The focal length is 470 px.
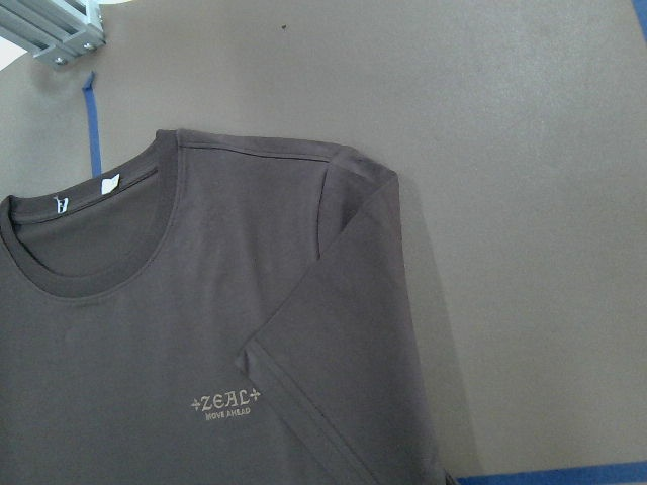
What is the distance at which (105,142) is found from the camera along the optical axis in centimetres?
39.1

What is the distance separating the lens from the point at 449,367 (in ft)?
0.908

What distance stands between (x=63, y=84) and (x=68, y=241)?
0.473ft

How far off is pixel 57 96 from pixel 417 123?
1.064ft

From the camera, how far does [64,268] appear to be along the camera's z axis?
389 millimetres

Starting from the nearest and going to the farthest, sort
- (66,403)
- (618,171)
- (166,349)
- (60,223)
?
(618,171), (166,349), (66,403), (60,223)

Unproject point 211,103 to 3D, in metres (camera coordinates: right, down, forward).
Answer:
(-0.087, -0.106, 0.360)

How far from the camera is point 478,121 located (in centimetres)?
29.0

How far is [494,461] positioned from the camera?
262mm

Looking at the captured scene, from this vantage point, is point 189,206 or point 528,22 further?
point 189,206

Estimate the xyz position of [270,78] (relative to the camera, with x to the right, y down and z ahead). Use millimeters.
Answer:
(-40, -120, 345)

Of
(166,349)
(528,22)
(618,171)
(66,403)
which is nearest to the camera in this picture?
(618,171)

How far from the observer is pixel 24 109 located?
43.0 centimetres

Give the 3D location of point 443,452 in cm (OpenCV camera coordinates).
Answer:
(6.9, 12.3, 27.1)

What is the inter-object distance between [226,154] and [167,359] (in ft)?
0.516

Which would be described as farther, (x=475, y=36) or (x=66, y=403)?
(x=66, y=403)

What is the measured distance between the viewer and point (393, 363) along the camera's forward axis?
28.6cm

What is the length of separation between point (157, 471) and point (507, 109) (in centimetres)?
34.0

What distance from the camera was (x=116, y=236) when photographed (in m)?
0.374

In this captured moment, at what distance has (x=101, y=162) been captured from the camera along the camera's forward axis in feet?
1.280

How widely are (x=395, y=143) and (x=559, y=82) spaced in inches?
4.01

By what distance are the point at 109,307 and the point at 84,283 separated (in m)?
0.034
